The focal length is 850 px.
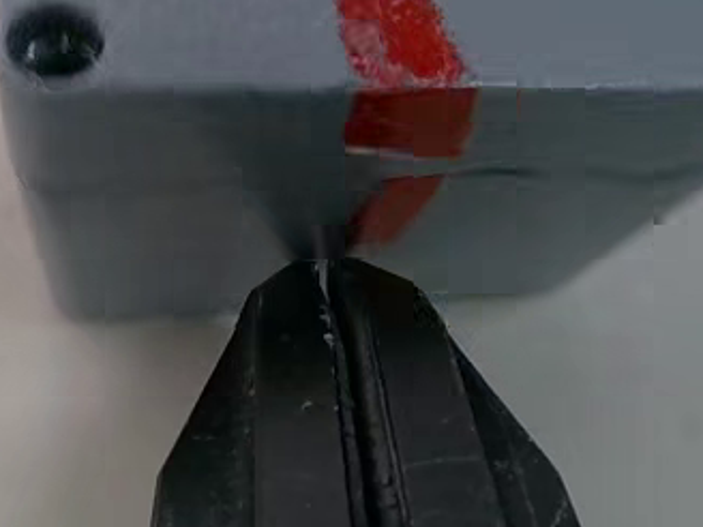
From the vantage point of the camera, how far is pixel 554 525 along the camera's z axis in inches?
2.55

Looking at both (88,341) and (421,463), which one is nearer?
(421,463)

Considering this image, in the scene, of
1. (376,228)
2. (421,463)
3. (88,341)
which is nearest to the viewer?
(421,463)

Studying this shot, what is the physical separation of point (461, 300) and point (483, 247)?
0.073ft

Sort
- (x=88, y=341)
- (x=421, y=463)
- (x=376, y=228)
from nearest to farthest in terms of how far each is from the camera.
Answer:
(x=421, y=463)
(x=376, y=228)
(x=88, y=341)

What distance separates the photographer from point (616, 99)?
77mm

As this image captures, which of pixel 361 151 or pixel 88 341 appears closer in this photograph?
pixel 361 151

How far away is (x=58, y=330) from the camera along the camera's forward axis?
0.111 metres

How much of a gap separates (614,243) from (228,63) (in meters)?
0.061

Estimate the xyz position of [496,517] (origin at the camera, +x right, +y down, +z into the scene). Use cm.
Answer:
(1.0, 1.8, 6.3)

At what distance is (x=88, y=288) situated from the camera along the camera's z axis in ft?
0.336

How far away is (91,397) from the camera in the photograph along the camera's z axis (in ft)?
0.357

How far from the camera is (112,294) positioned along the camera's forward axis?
0.343ft

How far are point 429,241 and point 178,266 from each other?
0.029 metres

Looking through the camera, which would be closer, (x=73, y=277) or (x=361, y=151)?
(x=361, y=151)

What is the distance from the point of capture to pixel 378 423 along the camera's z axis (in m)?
0.069

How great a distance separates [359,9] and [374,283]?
0.028m

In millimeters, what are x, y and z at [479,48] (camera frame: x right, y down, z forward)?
(11, -19, 73)

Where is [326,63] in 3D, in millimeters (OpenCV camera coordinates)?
(-2, -17, 70)

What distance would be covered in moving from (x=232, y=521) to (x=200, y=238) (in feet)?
0.124

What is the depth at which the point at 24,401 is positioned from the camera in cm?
10.7

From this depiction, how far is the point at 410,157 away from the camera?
0.080m
